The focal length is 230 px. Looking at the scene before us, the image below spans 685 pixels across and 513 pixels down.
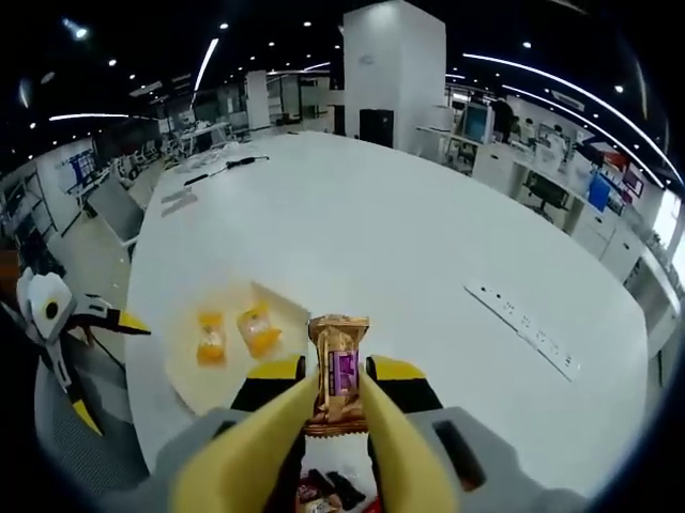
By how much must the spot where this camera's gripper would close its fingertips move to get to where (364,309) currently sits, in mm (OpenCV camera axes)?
(27, 19, 200)

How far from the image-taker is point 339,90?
275.1 cm

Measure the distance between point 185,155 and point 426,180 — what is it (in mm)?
5523

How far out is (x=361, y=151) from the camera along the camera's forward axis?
101.3 cm

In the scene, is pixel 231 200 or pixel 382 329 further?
pixel 231 200

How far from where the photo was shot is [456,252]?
0.425m

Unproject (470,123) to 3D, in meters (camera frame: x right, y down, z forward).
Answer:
(1.320, -1.364, 1.673)

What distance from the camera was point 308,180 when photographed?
2.339 feet

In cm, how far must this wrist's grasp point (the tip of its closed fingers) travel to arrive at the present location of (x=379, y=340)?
17.5

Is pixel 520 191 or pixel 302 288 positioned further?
pixel 520 191

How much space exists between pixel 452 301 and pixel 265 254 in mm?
348

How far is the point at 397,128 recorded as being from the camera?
2.349 metres

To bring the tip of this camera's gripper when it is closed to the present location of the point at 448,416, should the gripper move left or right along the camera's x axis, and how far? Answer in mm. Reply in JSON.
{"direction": "right", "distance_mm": 24}

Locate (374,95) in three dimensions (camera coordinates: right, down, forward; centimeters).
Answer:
(45.2, -209.5, 230.7)

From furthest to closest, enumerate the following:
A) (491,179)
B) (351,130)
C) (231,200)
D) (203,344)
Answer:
(351,130) > (491,179) > (231,200) > (203,344)

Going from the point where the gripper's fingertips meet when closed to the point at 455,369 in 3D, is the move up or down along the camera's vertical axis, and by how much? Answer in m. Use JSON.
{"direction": "down", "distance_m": 0.091}

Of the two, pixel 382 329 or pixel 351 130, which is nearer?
pixel 382 329

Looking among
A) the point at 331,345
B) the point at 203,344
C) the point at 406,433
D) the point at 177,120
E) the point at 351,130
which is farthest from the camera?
the point at 177,120

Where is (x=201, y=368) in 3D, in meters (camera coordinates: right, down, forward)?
(-0.186, 0.148, 0.239)

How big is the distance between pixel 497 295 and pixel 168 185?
131.8 cm

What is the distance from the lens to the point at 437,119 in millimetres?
1985

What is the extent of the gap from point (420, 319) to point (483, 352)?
0.113 meters

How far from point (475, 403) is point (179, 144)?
657.2cm

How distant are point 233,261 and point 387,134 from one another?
259.5 cm

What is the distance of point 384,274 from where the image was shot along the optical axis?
38.3cm

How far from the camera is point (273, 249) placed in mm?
437

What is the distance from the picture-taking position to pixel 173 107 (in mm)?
3856
